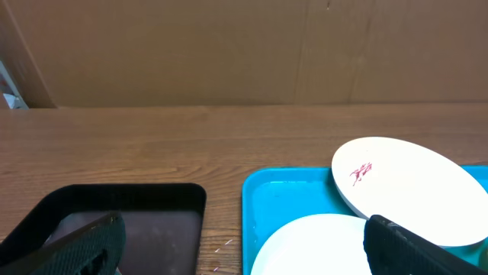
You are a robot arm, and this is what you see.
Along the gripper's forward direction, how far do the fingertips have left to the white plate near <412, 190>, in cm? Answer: about 20.2 centimeters
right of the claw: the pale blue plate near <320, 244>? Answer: yep
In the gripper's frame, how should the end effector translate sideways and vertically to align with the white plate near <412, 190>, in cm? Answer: right: 23.2 centimeters, down: 14.2 centimeters
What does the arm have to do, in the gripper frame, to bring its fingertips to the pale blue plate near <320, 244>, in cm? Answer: right: 8.2 centimeters, down: 14.8 centimeters, forward: 11.7 centimeters
